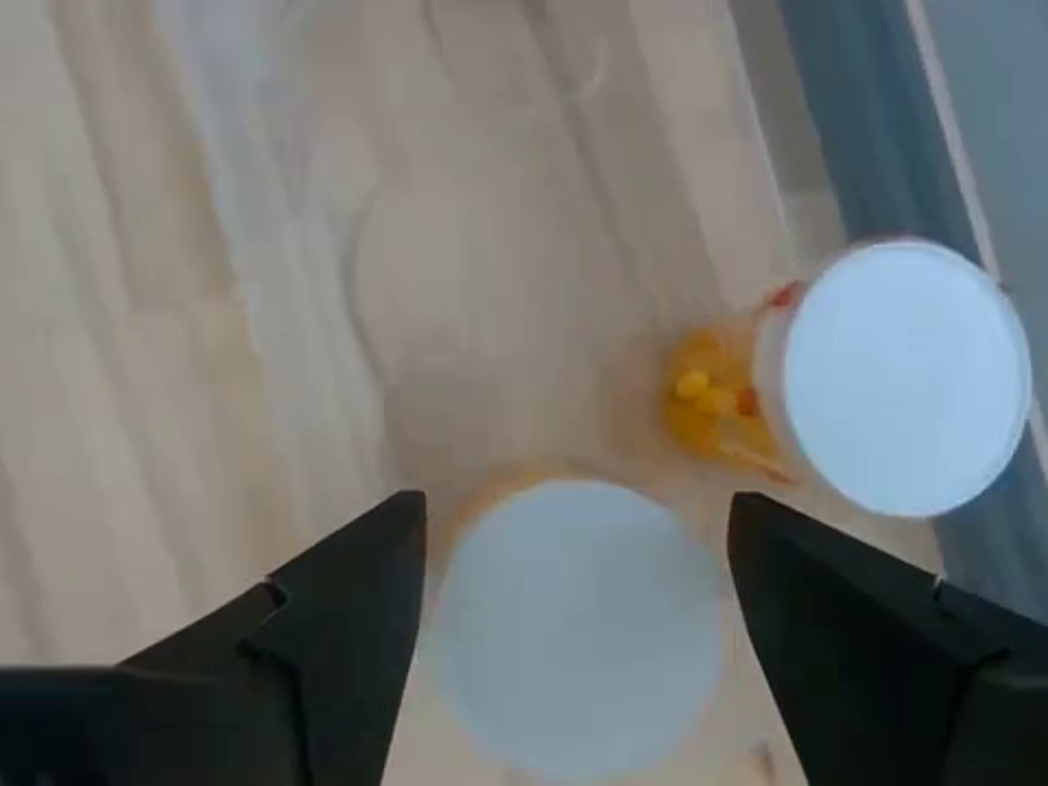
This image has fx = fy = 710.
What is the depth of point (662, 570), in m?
0.106
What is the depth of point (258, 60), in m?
0.174
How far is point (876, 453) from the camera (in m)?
0.112
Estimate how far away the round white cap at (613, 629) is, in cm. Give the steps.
Actual span ~ 4.3 cm
Endpoints: (431, 629), (719, 629)
Span in the image = 719 - 431 = 288 px
Depth = focal length * actual span / span in the image = 710 * 4.3 / 288 = 10.6 cm
